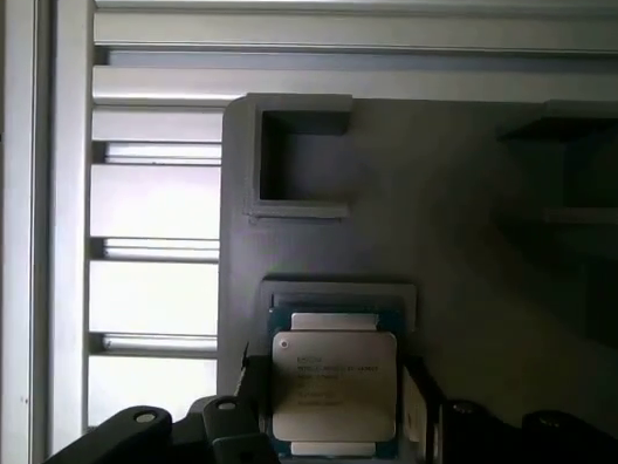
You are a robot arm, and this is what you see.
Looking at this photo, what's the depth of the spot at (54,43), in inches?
7.4
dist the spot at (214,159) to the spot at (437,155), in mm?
89
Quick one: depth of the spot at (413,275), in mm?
182
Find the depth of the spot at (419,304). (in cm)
18.3
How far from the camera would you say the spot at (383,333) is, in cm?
15.8
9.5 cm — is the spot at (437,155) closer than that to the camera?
No
